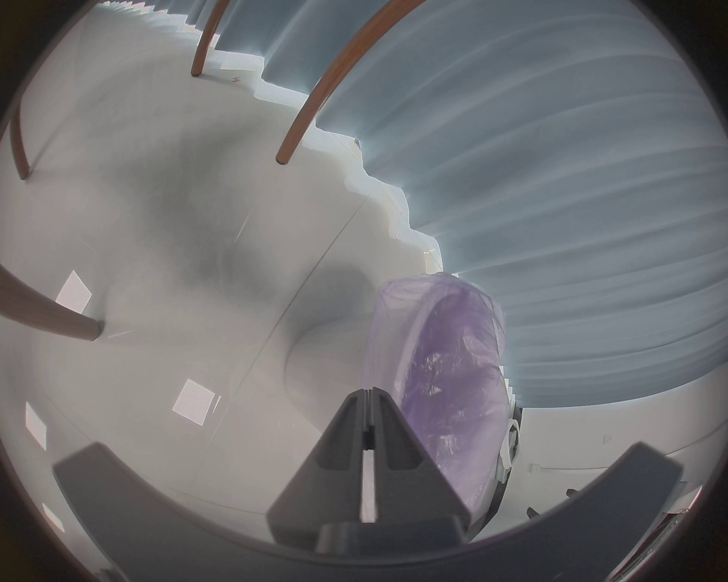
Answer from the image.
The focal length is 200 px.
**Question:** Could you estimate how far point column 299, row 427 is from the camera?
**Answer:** about 10.9 inches

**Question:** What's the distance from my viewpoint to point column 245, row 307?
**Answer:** about 10.3 inches

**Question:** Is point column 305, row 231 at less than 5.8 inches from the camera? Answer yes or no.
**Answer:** no

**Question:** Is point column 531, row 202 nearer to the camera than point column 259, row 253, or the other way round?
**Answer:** point column 259, row 253

